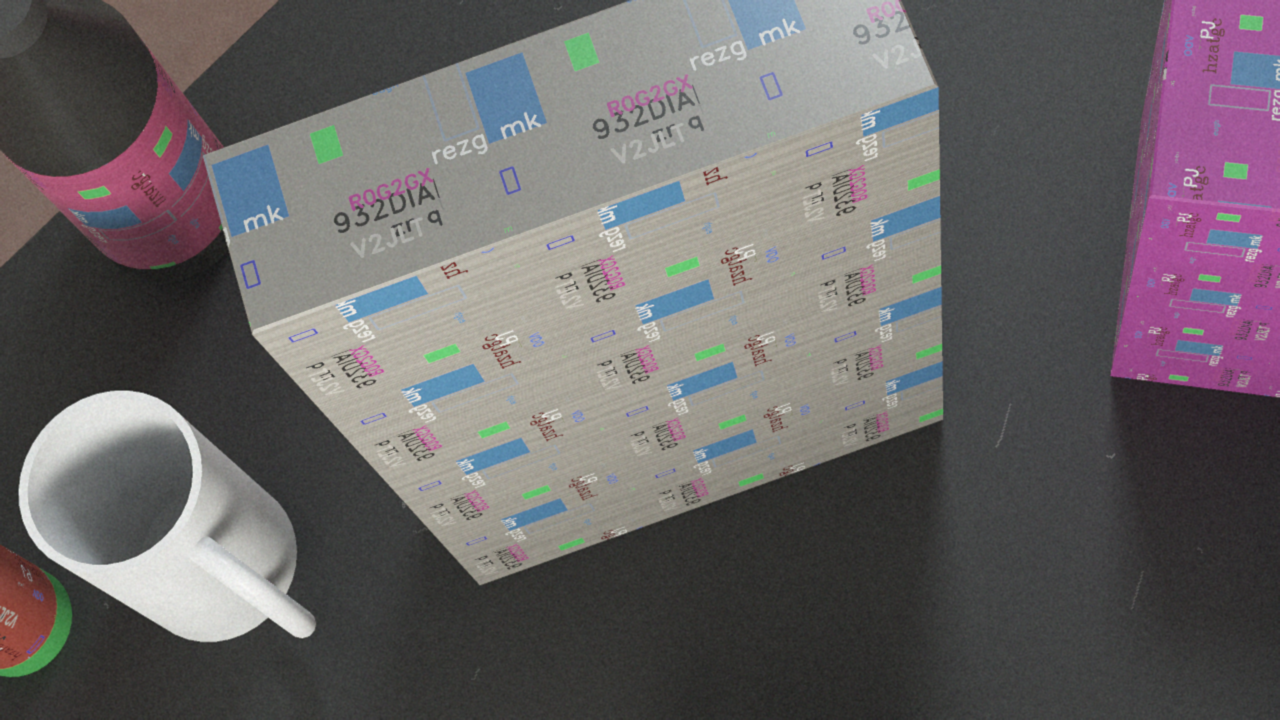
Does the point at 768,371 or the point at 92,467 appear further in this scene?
the point at 92,467

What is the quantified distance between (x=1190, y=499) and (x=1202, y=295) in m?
0.104

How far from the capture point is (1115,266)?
0.812 metres

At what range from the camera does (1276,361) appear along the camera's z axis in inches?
29.58

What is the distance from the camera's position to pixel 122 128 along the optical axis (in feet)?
2.488

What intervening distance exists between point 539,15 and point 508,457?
26.5cm

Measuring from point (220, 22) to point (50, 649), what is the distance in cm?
66.2

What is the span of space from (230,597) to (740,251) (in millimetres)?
281

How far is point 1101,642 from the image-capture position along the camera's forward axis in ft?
2.511

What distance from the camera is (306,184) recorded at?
554 mm

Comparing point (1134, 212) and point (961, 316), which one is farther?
point (961, 316)

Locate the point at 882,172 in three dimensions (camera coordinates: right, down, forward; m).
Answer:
(0.066, -0.051, 0.576)

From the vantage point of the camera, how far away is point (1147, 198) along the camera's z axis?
25.70 inches

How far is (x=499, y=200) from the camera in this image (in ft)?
1.788

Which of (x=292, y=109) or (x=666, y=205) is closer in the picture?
(x=666, y=205)

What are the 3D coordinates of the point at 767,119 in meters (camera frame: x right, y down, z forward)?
(0.033, -0.062, 0.542)

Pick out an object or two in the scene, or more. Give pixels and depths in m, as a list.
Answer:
- mug (135, 495): 0.804 m

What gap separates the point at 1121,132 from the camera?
2.724 ft
